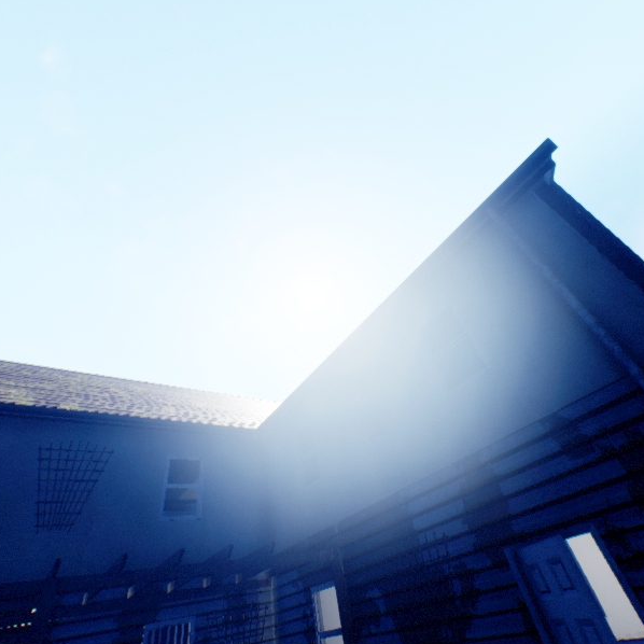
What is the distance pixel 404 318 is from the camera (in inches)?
293

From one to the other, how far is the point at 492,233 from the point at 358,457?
528 cm

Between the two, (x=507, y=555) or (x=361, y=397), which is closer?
(x=507, y=555)

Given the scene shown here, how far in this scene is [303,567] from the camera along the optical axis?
26.7ft

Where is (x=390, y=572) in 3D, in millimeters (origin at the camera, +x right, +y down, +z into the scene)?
(1206, 4384, 6103)

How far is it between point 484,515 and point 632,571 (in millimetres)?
1691

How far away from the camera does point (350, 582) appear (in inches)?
269

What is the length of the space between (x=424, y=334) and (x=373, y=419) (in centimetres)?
831

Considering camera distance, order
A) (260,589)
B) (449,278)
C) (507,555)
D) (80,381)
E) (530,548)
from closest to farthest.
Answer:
(530,548), (507,555), (449,278), (260,589), (80,381)

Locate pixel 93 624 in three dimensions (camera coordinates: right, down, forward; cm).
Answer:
(-447, 592, 697)

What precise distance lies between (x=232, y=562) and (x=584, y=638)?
503 centimetres

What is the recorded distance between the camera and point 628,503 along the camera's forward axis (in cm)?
379

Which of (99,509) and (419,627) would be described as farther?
(99,509)

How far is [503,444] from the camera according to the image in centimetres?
506

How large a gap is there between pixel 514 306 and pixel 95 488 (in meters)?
9.79

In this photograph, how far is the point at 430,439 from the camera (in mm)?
6130

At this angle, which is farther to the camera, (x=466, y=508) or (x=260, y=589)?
(x=260, y=589)

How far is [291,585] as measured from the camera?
834 centimetres

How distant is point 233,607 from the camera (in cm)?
833

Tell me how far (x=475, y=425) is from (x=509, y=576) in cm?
194

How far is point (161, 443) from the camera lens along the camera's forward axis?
9.70 metres

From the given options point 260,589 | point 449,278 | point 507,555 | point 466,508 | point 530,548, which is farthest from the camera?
point 260,589

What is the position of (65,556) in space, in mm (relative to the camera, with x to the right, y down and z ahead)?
(-5295, 4841, 7335)
